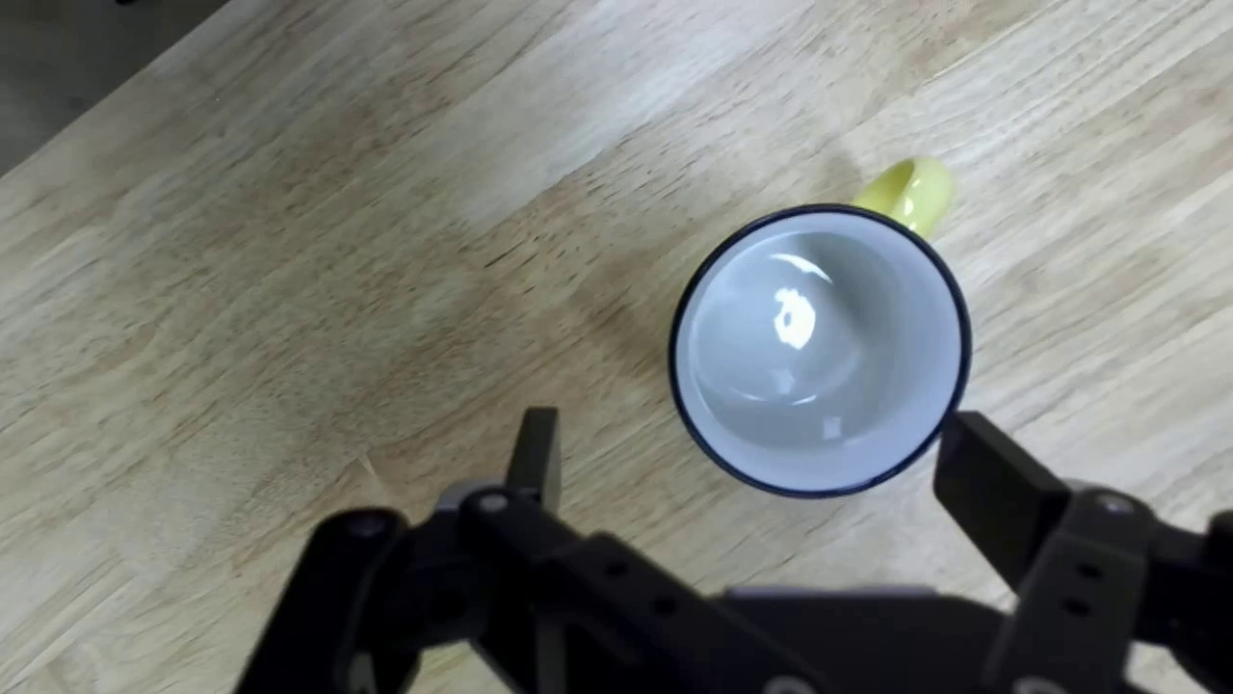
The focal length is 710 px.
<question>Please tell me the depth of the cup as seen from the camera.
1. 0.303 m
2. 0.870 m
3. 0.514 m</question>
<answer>1</answer>
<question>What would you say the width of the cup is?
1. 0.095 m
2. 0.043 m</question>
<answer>1</answer>
